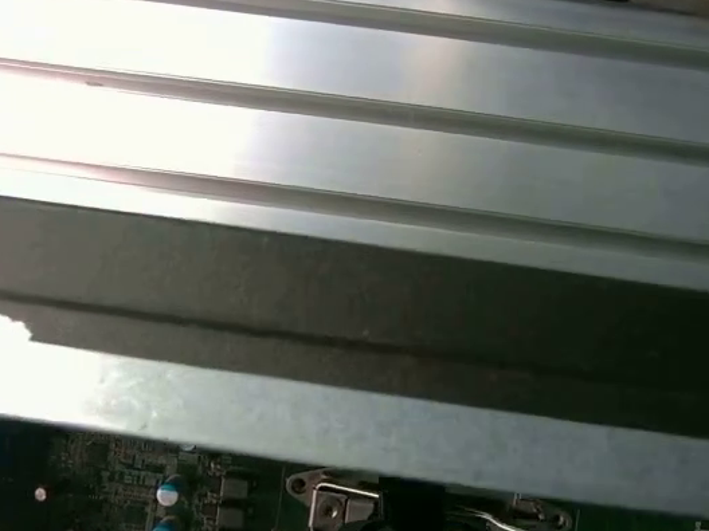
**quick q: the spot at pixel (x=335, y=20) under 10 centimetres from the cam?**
No.

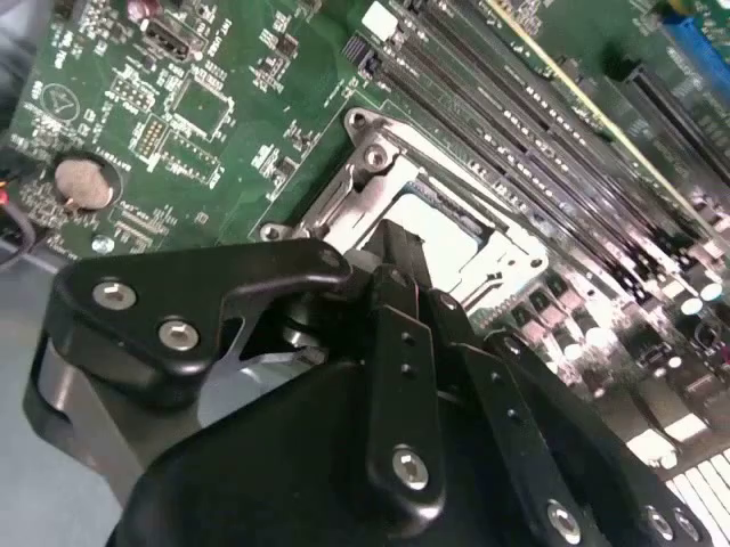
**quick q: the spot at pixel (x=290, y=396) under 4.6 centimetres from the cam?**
No.

